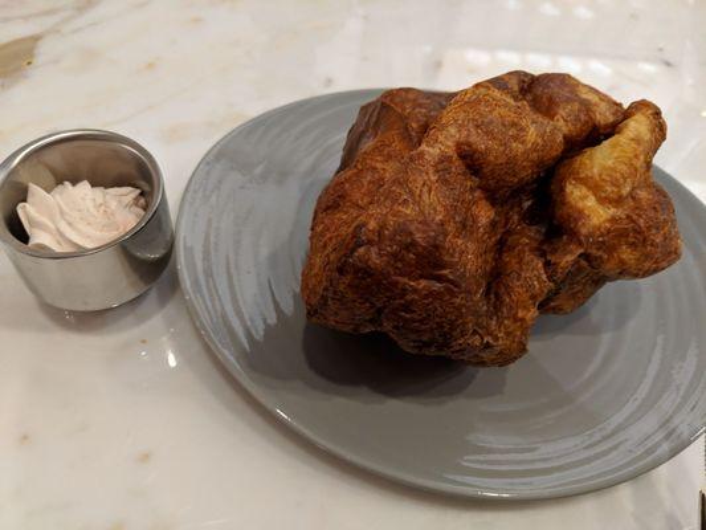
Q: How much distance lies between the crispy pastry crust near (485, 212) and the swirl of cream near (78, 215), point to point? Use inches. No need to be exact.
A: About 6 in apart.
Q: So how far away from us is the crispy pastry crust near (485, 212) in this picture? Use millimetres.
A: Roughly 362 mm from the viewpoint.
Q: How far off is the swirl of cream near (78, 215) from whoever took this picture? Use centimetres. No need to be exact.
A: The swirl of cream near (78, 215) sits about 41 cm away.
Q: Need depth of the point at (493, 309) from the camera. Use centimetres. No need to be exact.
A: I'd estimate 36 cm.
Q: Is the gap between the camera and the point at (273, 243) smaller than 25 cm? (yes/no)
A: no
